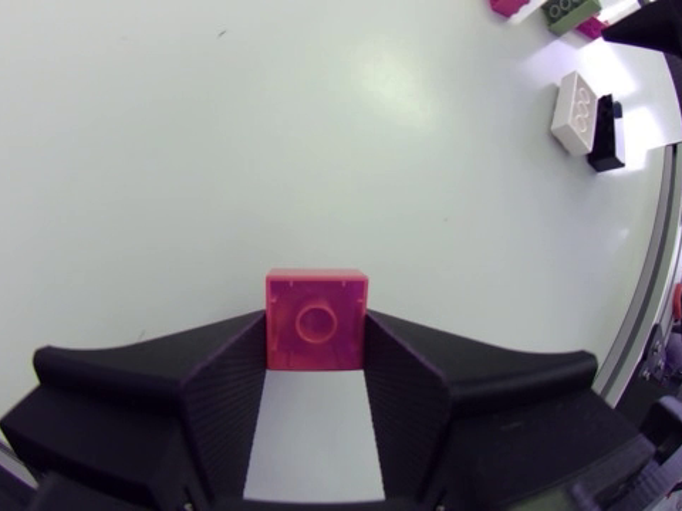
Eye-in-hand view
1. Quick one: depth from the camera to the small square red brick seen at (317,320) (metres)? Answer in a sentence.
The estimated depth of the small square red brick seen at (317,320) from the camera is 0.103 metres.
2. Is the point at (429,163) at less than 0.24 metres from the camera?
yes
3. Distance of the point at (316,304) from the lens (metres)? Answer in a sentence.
The camera is separated from the point at (316,304) by 0.102 metres.
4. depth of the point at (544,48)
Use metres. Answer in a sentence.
The camera is separated from the point at (544,48) by 0.192 metres.
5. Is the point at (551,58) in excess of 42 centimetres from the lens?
no
